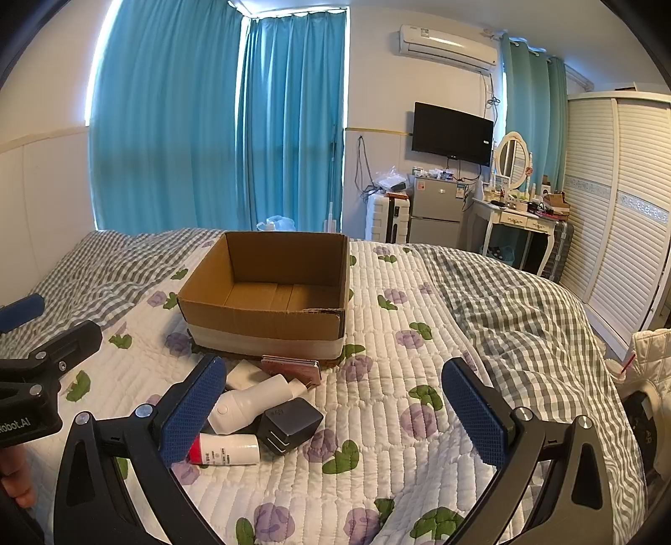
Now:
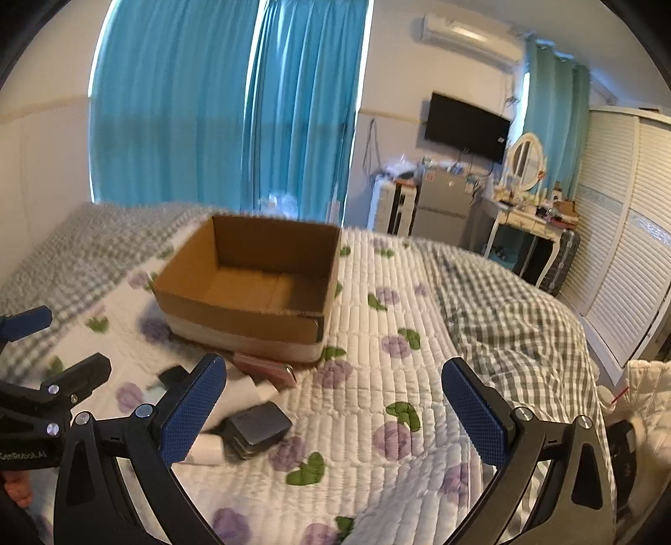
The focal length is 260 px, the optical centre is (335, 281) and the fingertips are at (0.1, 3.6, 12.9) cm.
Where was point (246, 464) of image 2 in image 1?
[281, 461]
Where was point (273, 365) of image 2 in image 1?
[301, 362]
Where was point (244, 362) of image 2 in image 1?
[272, 361]
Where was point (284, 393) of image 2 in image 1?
[311, 391]
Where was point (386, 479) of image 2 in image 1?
[417, 457]
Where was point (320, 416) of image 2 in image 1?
[348, 408]
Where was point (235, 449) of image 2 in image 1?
[269, 447]
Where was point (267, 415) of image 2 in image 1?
[299, 410]
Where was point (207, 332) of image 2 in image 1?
[232, 339]
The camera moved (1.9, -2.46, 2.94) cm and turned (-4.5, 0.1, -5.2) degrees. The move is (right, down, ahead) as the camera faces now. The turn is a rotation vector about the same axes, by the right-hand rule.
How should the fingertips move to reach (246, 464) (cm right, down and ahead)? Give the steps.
In image 1: (281, 461)
Lens distortion: too large to triangulate
Depth ≈ 21.4 cm
Right of the camera ≈ -9.5 cm
Down from the camera ≈ 19.5 cm
Offset = (right, down, depth) - fingertips = (-9.5, 19.5, 21.4) - (0.1, 3.6, 12.9) = (-9.6, 15.9, 8.5) cm
Between the fingers? no
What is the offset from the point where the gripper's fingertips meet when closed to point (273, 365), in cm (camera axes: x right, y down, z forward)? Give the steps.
In image 1: (301, 362)
Lens distortion: too large to triangulate
Depth ≈ 27.6 cm
Right of the camera ≈ -7.0 cm
Down from the camera ≈ 9.5 cm
Offset = (right, down, depth) - fingertips = (-7.0, 9.5, 27.6) - (0.1, 3.6, 12.9) = (-7.1, 5.9, 14.7) cm
Between the fingers? no
